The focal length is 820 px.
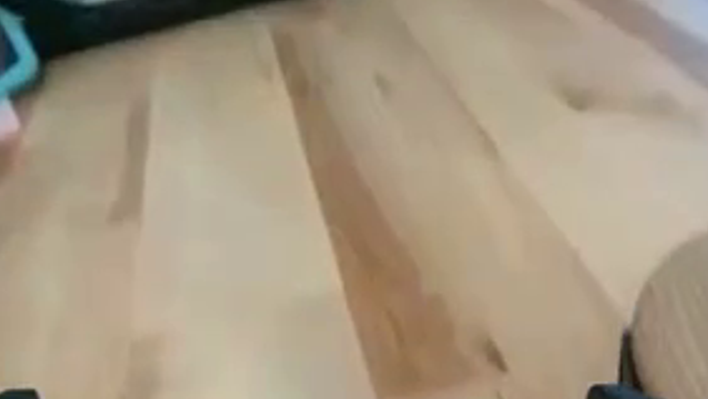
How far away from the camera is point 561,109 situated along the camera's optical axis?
0.460m

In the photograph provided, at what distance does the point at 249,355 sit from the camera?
0.320m

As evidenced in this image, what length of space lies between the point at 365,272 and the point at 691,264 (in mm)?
134

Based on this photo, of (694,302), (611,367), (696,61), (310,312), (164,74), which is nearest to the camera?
(694,302)

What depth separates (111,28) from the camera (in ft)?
2.392

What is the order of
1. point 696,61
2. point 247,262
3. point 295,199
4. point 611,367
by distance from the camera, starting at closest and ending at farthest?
point 611,367 → point 247,262 → point 295,199 → point 696,61

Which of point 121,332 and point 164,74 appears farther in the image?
point 164,74

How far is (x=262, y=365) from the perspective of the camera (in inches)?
12.33

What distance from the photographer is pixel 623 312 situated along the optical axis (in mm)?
309

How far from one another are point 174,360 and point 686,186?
0.233 metres

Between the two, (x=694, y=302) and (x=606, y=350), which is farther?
(x=606, y=350)

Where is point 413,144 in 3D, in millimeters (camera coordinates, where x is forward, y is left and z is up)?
(453, -30, 29)

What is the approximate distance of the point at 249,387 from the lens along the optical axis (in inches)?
11.91

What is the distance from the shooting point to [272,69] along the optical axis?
23.52 inches

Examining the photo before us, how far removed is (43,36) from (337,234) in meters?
0.457

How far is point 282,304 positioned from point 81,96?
1.171 ft

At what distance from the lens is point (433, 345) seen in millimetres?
309

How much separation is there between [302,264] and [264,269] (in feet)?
0.058

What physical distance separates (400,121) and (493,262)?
0.501ft

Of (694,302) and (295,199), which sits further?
(295,199)

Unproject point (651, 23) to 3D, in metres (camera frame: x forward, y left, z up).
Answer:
(0.539, -0.181, 0.106)

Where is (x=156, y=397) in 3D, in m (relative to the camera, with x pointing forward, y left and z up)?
(0.306, 0.077, -0.077)

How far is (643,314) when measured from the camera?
252mm
